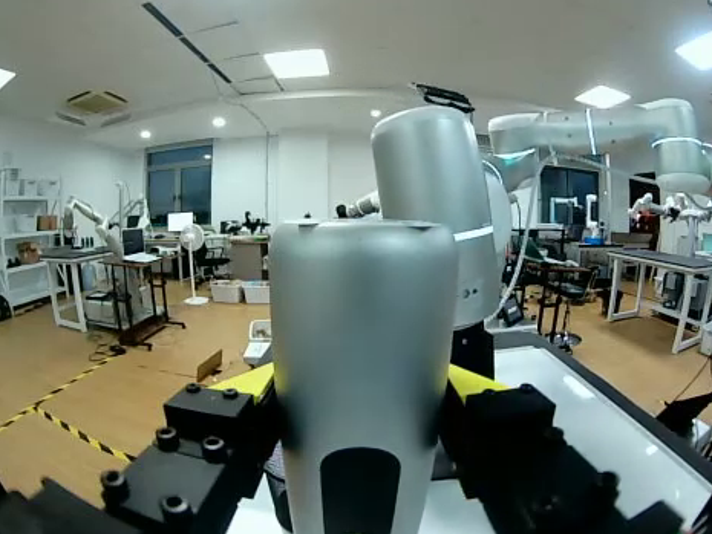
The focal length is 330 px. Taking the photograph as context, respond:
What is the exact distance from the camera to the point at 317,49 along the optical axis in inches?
96.88

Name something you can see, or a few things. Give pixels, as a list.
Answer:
- probe [360,413]

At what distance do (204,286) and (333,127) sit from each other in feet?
10.531

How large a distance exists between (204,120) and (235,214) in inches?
67.48

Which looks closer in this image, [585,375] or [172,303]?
[585,375]

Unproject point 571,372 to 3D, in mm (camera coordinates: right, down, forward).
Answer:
(425, 217, 514)

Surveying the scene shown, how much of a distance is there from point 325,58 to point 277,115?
67.55 inches

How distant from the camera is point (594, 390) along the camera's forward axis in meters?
0.430

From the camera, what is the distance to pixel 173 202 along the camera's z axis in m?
5.150

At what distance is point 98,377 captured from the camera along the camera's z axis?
1.635m

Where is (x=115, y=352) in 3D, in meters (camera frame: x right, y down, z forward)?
(-1.959, 0.728, 2.043)

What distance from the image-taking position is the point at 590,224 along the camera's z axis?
3737mm

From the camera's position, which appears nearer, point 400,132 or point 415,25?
point 400,132

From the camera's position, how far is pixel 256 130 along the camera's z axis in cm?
483.5

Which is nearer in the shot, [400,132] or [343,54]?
[400,132]

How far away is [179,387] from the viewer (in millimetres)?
1770

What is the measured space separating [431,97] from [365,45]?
158.6cm

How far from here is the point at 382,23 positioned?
2.056 m
